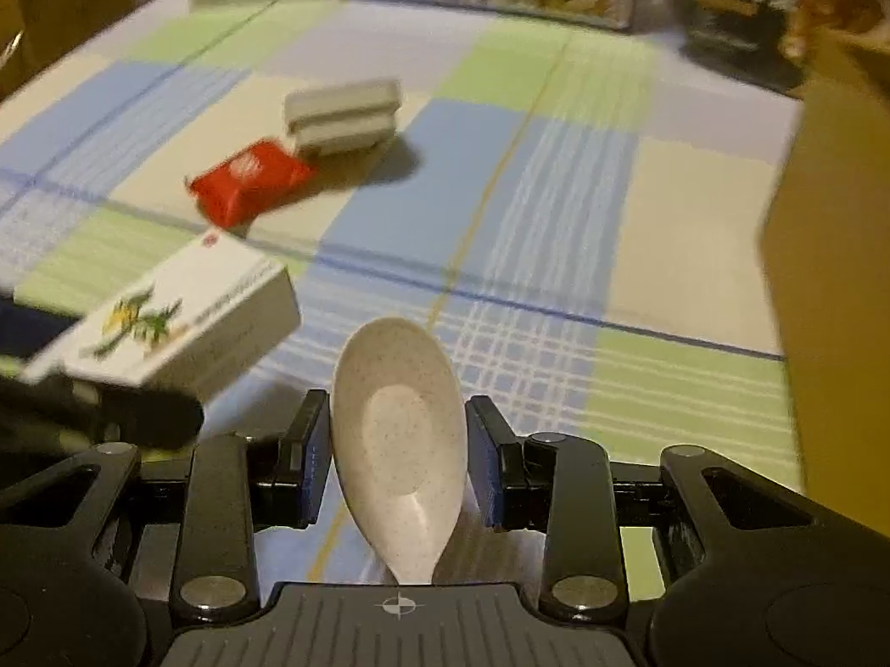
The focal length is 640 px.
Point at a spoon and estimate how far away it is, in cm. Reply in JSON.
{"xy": [397, 411], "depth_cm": 14.5}
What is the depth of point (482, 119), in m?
0.409
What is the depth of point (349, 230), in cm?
33.0
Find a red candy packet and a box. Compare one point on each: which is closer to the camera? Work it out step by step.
Red candy packet: at (265, 173), depth ≈ 33.7 cm
Box: at (198, 319), depth ≈ 18.8 cm
Comparison: 18.8 < 33.7
Closer: box
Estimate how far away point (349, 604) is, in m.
0.056
